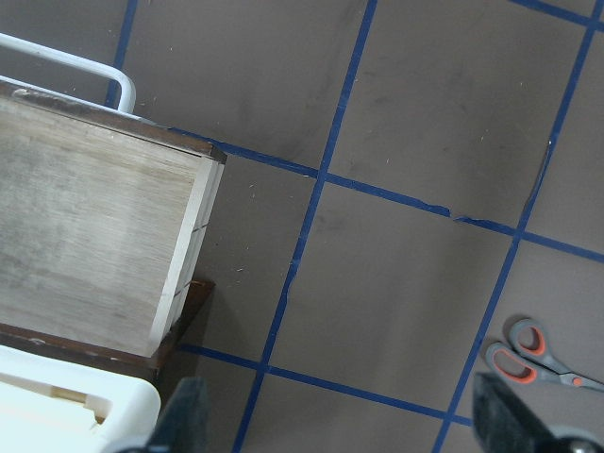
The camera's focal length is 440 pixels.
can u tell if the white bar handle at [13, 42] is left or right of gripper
Left
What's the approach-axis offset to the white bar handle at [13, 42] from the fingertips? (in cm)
17.6 centimeters
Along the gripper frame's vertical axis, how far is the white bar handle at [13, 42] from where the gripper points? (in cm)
17.6 centimeters up
